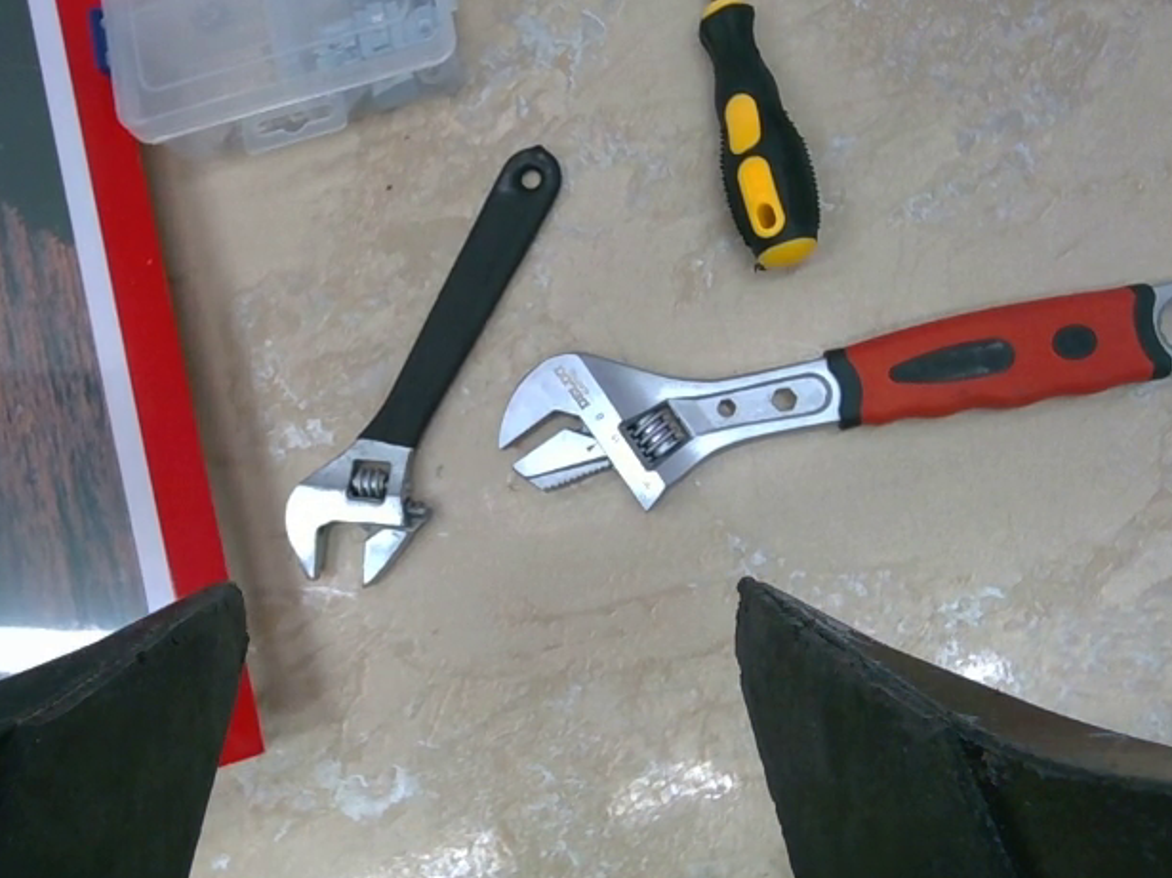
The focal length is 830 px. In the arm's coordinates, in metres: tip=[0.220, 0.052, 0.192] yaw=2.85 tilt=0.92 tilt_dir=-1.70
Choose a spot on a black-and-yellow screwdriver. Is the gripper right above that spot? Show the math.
Black-and-yellow screwdriver: pixel (770, 181)
Going straight down, the gripper lands at: (587, 570)
Gap right in the picture ≈ 0.069 m
Gap up in the picture ≈ 0.136 m
Picture right, in the arm's axes = (cos(yaw), sin(yaw)) = (cos(2.85), sin(2.85)) = (-0.958, 0.287)
Picture up, in the arm's axes = (-sin(yaw), cos(yaw)) = (-0.287, -0.958)
Move = gap right * picture right + gap up * picture up = 0.069 * (-0.958, 0.287) + 0.136 * (-0.287, -0.958) = (-0.105, -0.110) m
New position = tip + move = (0.220, 0.052) + (-0.105, -0.110) = (0.115, -0.058) m
Length of the move = sqrt((-0.105)^2 + (-0.110)^2) = 0.152 m
Lined up (within 0.02 m)? 0.152 >= 0.02, so no
